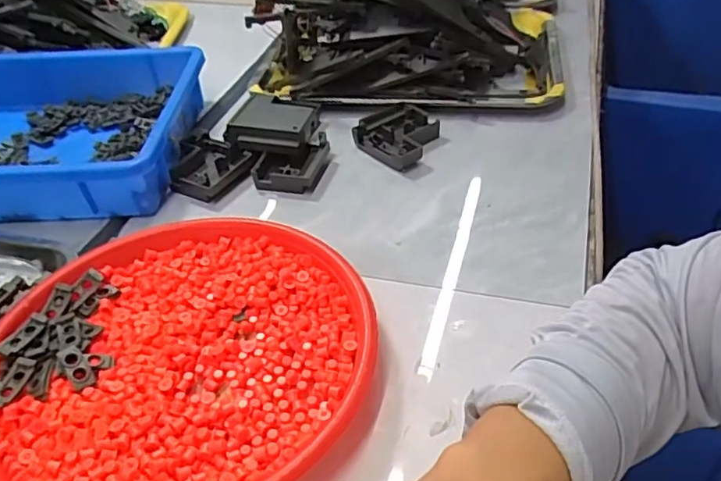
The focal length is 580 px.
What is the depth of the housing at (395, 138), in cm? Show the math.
Opposite edges: (359, 119), (421, 158)
True span ~ 7.4 cm
Span in the image = sqrt((421 - 359)**2 + (158 - 119)**2) = 73 px
Distance from the camera = focal length * true span / span in the image = 580 * 7.4 / 73 = 58.8 cm
